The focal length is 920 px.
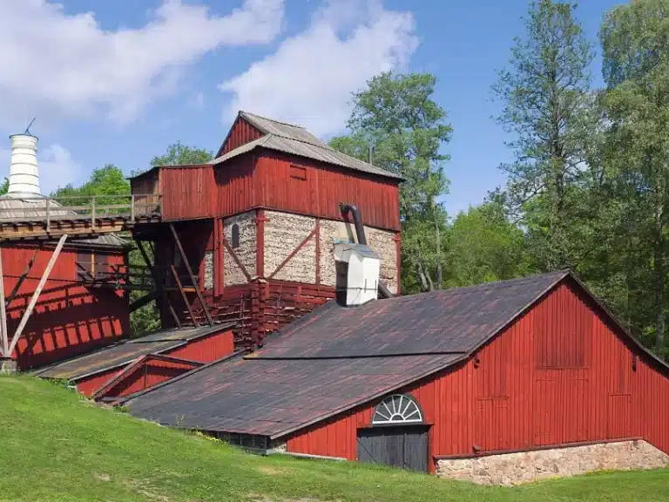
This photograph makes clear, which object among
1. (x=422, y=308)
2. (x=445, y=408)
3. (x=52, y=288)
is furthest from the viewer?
(x=52, y=288)

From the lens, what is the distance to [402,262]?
2401 inches

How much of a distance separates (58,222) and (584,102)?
26445mm

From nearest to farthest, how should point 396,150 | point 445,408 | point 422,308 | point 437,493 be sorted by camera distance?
point 437,493 → point 445,408 → point 422,308 → point 396,150

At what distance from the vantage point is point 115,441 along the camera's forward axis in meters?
23.0

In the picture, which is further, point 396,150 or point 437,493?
point 396,150

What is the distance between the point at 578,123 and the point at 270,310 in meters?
18.6

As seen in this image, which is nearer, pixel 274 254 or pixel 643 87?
pixel 274 254

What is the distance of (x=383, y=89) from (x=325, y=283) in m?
24.3

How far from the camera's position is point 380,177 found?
4367 cm

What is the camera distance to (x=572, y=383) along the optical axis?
30.2 m

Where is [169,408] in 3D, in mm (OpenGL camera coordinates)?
(-5426, -5170, -30117)

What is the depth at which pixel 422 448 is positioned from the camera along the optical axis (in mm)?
26576

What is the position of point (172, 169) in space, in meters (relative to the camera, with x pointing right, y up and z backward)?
(-7.20, 3.63, -40.85)

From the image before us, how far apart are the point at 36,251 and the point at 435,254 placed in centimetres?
2602

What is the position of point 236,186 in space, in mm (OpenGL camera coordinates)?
(-4270, 2790, -40037)

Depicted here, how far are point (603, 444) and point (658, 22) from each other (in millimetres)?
24530

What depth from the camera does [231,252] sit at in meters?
40.0

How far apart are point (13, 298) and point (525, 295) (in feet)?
76.6

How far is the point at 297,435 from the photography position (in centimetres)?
2432

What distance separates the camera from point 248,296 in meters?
38.6

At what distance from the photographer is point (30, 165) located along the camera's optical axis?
4898cm

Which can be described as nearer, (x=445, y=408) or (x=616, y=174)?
(x=445, y=408)
